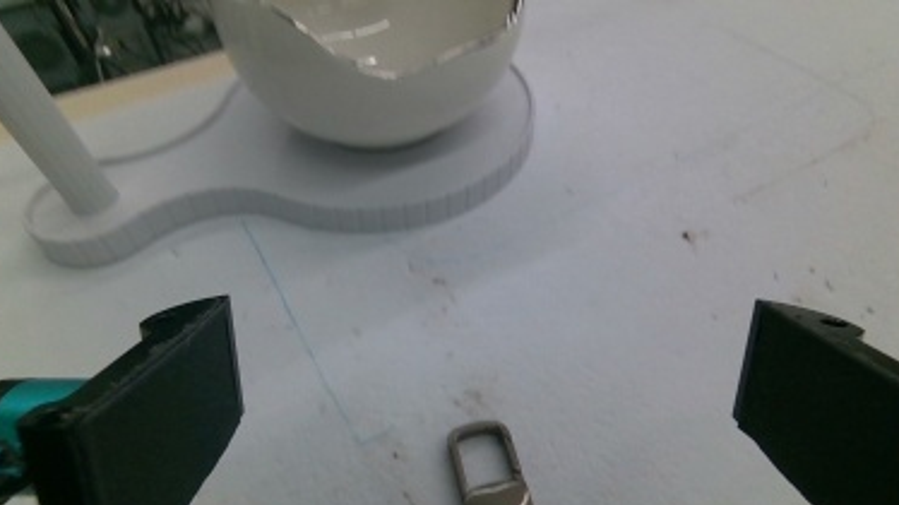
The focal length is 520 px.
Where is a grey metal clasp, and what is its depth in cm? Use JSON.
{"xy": [496, 501], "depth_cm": 15.9}
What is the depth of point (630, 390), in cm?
18.9
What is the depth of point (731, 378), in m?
0.191
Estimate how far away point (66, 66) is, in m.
1.120
